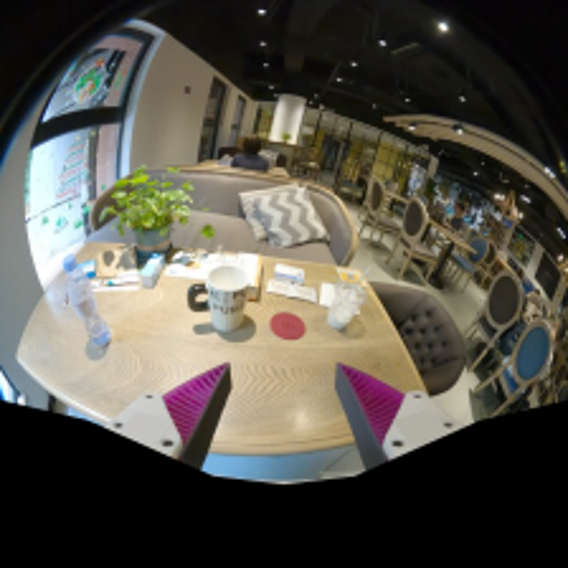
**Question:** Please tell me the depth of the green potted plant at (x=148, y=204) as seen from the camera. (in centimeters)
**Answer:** 50.8cm.

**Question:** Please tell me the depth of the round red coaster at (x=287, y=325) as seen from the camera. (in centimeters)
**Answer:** 54.4cm.

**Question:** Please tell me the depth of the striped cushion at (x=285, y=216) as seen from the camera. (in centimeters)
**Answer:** 135.2cm.

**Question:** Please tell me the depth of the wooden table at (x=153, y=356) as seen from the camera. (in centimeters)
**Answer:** 38.4cm.

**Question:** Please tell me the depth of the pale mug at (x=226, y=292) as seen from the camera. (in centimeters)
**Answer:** 41.0cm.

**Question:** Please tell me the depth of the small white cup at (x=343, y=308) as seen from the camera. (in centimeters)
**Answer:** 53.3cm.

